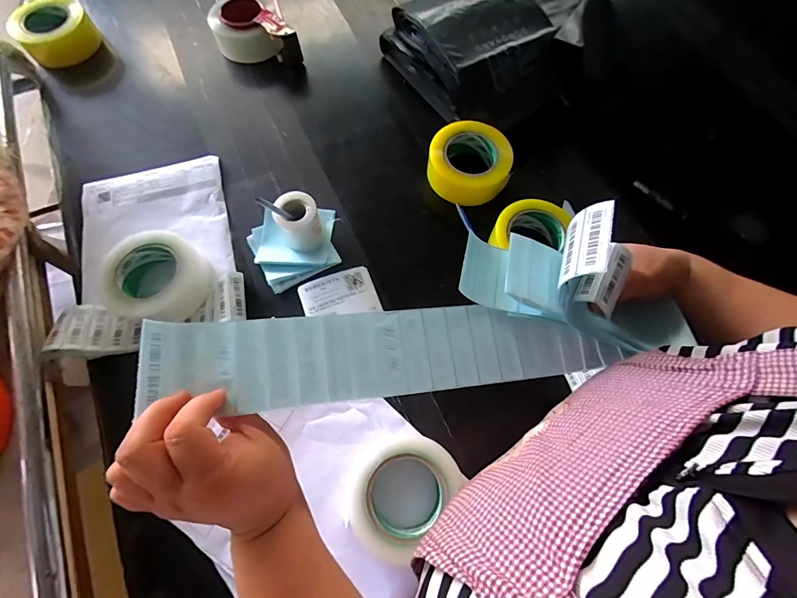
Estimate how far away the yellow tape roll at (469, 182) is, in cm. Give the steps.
Edge pixels: (427, 162), (513, 162)
True span ≈ 13.5 cm
Span in pixels = 513 − 427 = 86 px
Focal length ≈ 370 px
Depth = focal length × true span ÷ span in pixels = 370 × 13.5 ÷ 86 = 58.1 cm
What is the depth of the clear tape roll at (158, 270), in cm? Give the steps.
Edge pixels: (99, 276), (219, 276)
True span ≈ 16.2 cm
Span in pixels = 219 − 99 = 120 px
Depth = focal length × true span ÷ span in pixels = 370 × 16.2 ÷ 120 = 50.0 cm
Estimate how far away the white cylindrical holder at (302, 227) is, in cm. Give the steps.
Edge pixels: (283, 193), (317, 249)
True span ≈ 9.2 cm
Span in pixels = √((317 − 283)² + (249 − 193)²) = 66 px
Depth = focal length × true span ÷ span in pixels = 370 × 9.2 ÷ 66 = 51.6 cm
